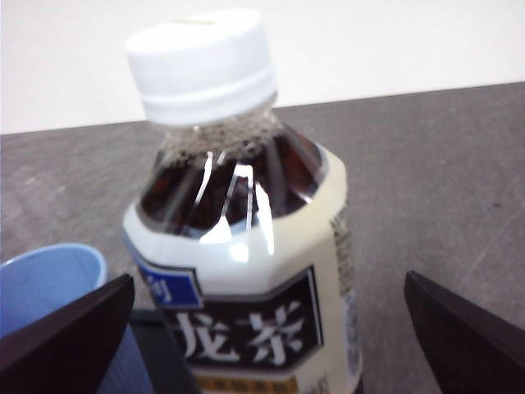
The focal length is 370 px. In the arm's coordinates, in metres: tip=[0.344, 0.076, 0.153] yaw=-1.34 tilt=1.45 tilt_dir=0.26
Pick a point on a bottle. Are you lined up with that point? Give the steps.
Bottle: pixel (247, 247)
Spot straight below the gripper: (271, 284)
Error right in the picture ≈ 0.002 m
Error up in the picture ≈ -0.026 m (as if seen from straight overhead; perspective puts the point's pixel above the landing spot)
Picture right, in the arm's axes = (cos(yaw), sin(yaw)) = (cos(-1.34), sin(-1.34)) = (0.229, -0.973)
Picture up, in the arm's axes = (-sin(yaw), cos(yaw)) = (0.973, 0.229)
Move = error right × picture right + error up × picture up = 0.002 × (0.229, -0.973) + (-0.026) × (0.973, 0.229) = (-0.025, -0.008) m
Goal = tip + move = (0.344, 0.076) + (-0.025, -0.008) = (0.319, 0.068) m
Length of the move = √((-0.025)² + (-0.008)²) = 0.026 m
Lined up (within 0.02 m)? 0.026 ≥ 0.02, so no
